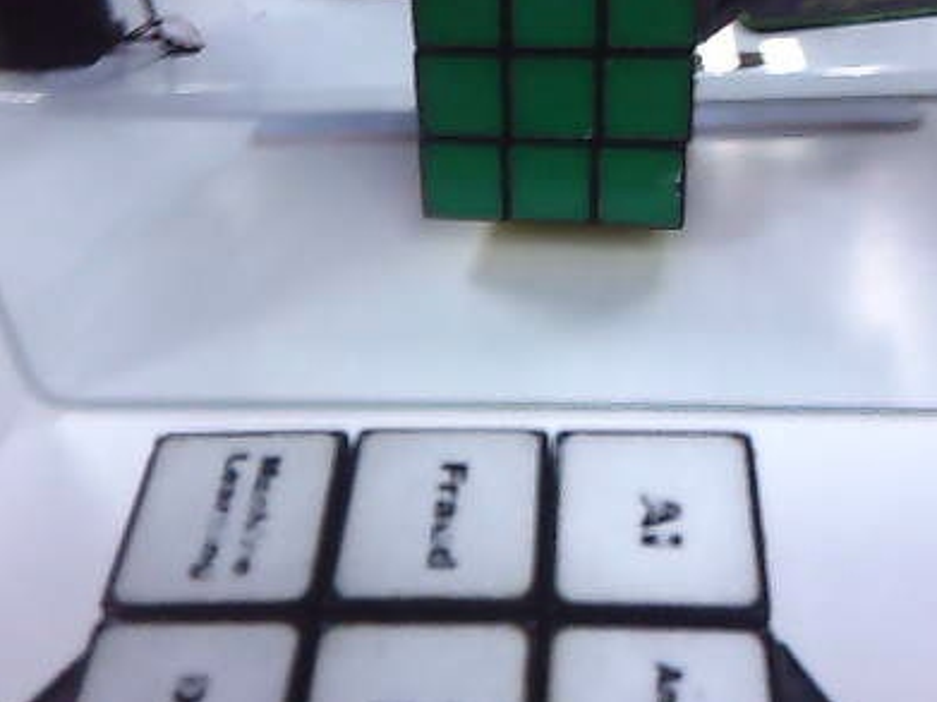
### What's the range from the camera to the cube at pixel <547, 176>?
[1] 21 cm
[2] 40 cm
[1]

